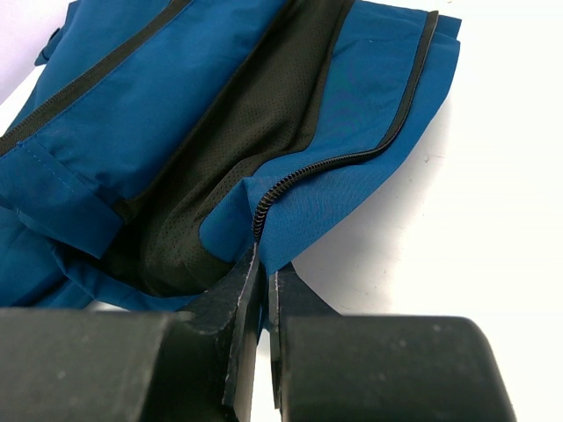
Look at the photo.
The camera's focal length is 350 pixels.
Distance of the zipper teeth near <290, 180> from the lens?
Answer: 13.8 cm
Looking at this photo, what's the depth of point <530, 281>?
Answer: 20.1 cm
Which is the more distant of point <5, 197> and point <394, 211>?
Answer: Point <394, 211>
